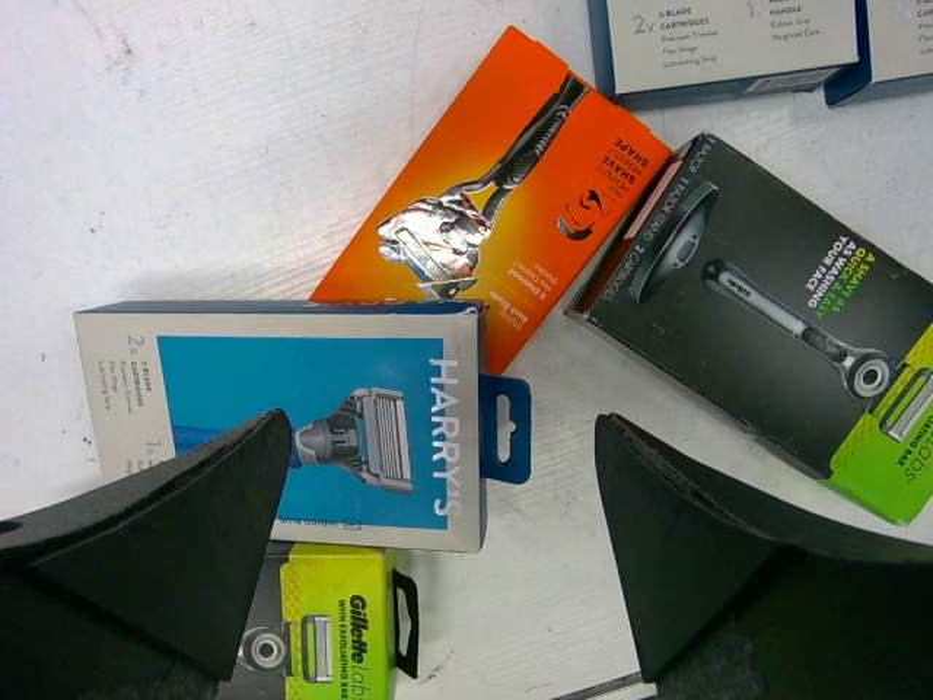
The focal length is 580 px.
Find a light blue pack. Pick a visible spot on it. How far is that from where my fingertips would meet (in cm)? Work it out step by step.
Where the fingertips would meet: pixel (444, 422), depth ≈ 14.9 cm
Light blue pack: pixel (389, 401), depth ≈ 25.3 cm
Forward = object depth - fingertip depth = 25.3 - 14.9 = 10.4 cm
Right of the fingertips ≈ -2.7 cm
Down from the fingertips ≈ 0.3 cm
Straight-line distance = sqrt(forward^2 + right^2 + down^2) = sqrt(10.4^2 + (-2.7)^2 + 0.3^2) = 10.7 cm
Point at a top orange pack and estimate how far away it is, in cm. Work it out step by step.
Location: (532, 166)
Edge pixels: (411, 160), (572, 279)
Span in the image = sqrt((572 - 411)^2 + (279 - 160)^2) = 200 px
Actual span ≈ 9.6 cm
Distance from the camera = focal length * actual span / span in the image = 580 * 9.6 / 200 = 27.8 cm
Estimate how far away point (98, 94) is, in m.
0.298
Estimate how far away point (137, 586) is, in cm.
7.9
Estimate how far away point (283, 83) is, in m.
0.297
